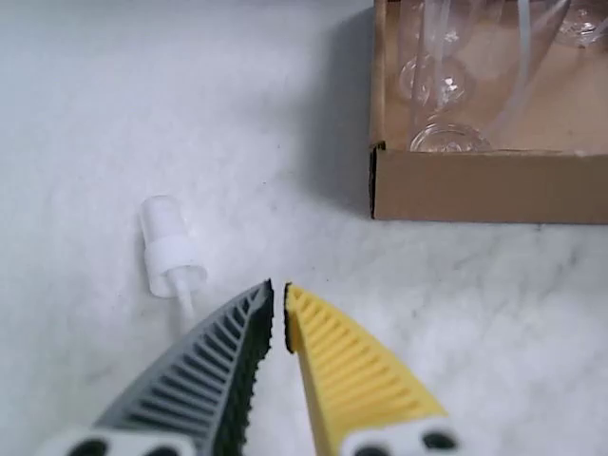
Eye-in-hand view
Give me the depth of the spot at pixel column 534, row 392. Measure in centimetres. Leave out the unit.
14.3

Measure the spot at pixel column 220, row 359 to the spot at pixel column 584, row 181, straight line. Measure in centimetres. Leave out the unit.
13.1

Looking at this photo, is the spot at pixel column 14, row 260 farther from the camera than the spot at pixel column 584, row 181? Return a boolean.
True

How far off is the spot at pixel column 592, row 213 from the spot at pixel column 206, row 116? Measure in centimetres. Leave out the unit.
17.7

